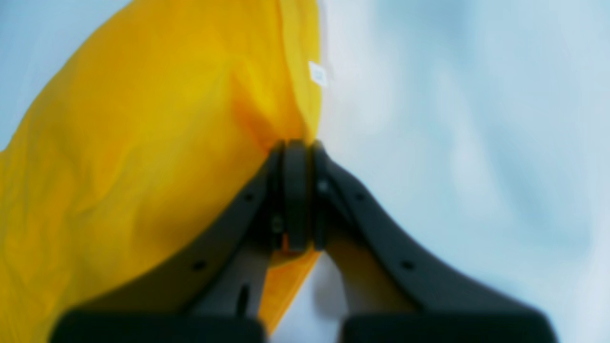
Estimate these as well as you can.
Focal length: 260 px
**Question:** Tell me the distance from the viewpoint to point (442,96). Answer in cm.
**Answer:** It's about 14 cm away.

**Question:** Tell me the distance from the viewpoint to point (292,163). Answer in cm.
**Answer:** It's about 10 cm away.

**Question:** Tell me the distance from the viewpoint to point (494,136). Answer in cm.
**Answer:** It's about 13 cm away.

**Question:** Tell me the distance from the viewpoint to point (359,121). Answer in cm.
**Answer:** It's about 15 cm away.

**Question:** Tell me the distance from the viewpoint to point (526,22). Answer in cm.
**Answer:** It's about 13 cm away.

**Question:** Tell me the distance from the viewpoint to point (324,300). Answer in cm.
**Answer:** It's about 15 cm away.

